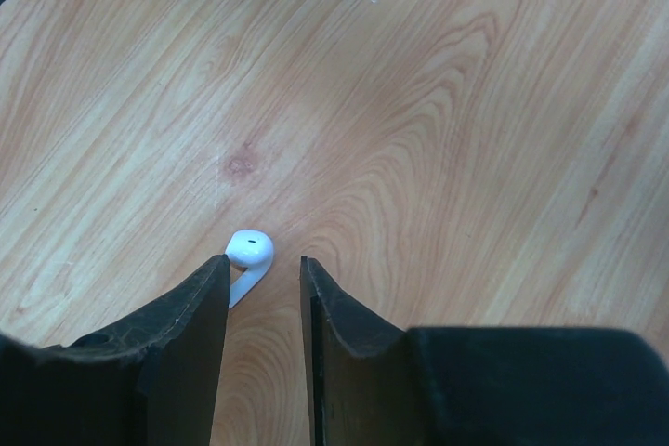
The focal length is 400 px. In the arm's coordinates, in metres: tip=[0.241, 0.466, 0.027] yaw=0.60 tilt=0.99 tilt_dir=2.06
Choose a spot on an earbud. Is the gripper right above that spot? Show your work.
Earbud: at (251, 246)
Where the gripper would land: (261, 268)
Error right in the image ≈ -0.005 m
Error up in the image ≈ 0.008 m
Image right, in the arm's axes = (cos(yaw), sin(yaw)) = (cos(0.60), sin(0.60)) = (0.825, 0.565)
Image up, in the arm's axes = (-sin(yaw), cos(yaw)) = (-0.565, 0.825)
Move = error right × image right + error up × image up = -0.005 × (0.825, 0.565) + 0.008 × (-0.565, 0.825) = (-0.009, 0.004) m
Target = tip + move = (0.241, 0.466) + (-0.009, 0.004) = (0.232, 0.470) m
Distance to move = √((-0.009)² + 0.004²) = 0.010 m
Lined up (within 0.02 m)? 0.010 < 0.02, so yes
